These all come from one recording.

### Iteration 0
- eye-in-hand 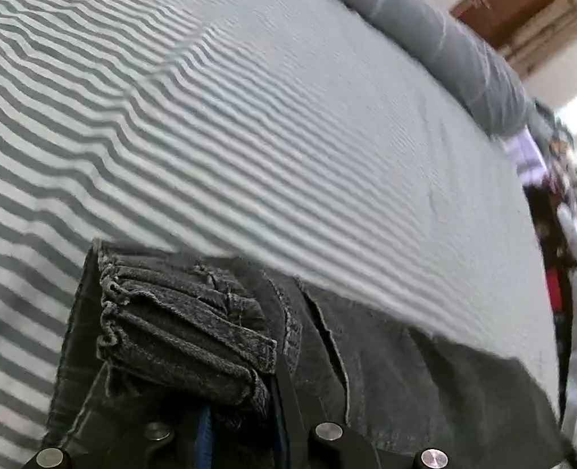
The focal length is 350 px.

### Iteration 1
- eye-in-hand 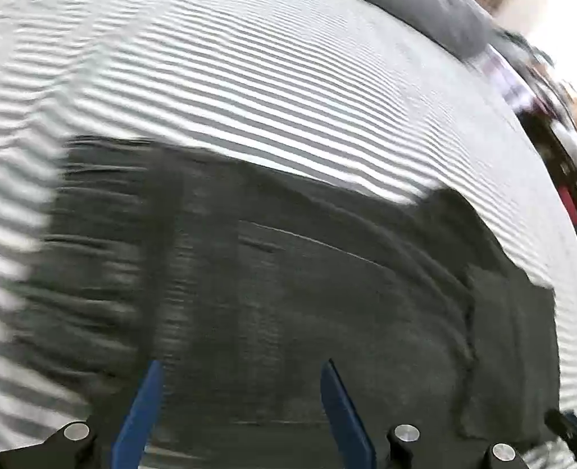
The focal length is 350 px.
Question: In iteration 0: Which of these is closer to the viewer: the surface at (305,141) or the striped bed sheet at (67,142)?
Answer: the striped bed sheet at (67,142)

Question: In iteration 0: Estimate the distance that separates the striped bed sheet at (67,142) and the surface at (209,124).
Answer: 12.7 cm

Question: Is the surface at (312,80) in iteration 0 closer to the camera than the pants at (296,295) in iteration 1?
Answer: no

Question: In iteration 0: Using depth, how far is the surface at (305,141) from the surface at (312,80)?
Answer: 13.2 cm

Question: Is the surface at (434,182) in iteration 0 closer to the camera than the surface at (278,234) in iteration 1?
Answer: no

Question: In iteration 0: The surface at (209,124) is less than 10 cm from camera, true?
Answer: no

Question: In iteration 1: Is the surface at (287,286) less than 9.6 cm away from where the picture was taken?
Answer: no

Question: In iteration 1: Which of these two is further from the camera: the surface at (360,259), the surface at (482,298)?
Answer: the surface at (482,298)

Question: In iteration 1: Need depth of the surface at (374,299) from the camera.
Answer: 23.3 cm

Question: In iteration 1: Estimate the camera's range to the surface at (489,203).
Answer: 43.5 cm

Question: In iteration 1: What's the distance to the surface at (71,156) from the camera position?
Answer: 19.3 cm

